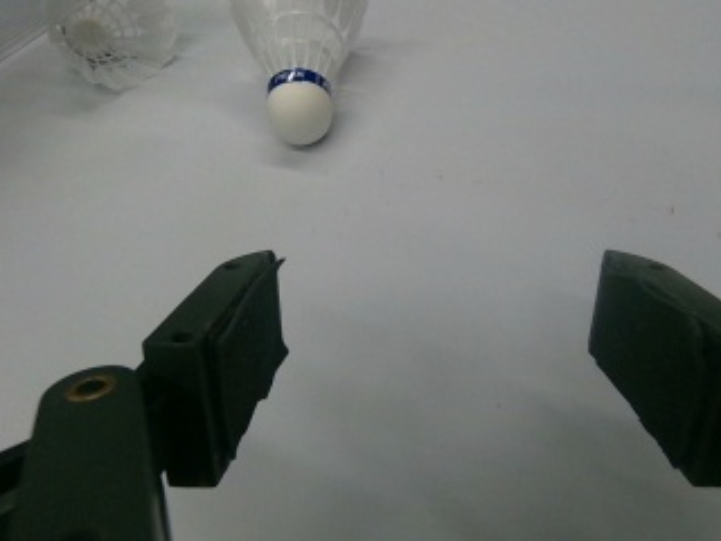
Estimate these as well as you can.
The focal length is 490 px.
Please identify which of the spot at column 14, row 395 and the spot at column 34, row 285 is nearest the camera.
the spot at column 14, row 395

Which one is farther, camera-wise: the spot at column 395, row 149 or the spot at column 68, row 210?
the spot at column 68, row 210

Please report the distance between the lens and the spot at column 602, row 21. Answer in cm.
21 centimetres

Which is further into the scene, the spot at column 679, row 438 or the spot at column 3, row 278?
the spot at column 3, row 278

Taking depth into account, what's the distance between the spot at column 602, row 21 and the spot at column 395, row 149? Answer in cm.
12 centimetres

